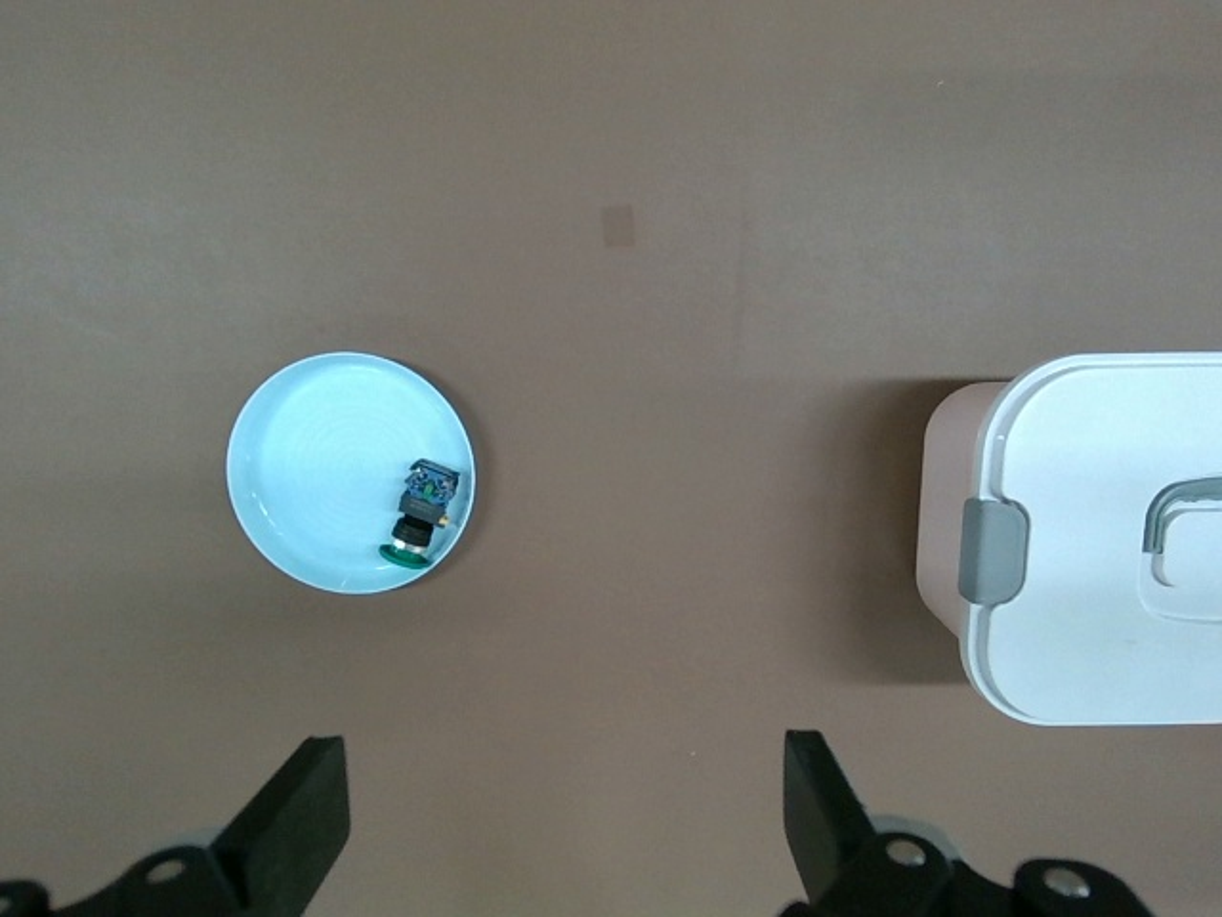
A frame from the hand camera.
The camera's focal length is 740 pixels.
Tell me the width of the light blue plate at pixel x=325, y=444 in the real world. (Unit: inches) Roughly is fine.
Roughly 7 inches.
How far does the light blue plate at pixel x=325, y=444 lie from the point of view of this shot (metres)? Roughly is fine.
Roughly 0.57 metres.
